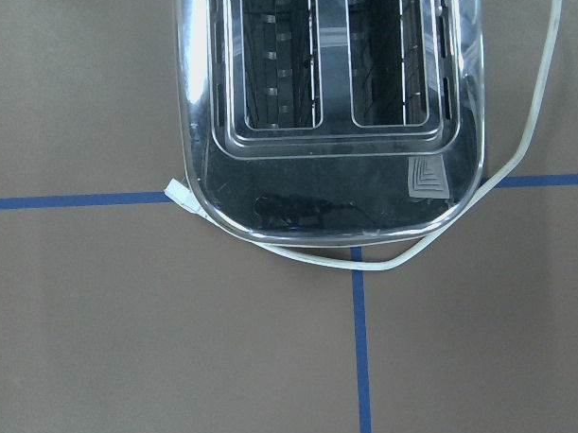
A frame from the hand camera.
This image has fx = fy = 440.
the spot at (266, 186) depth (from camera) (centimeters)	21.9
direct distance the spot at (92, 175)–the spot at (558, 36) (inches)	18.0
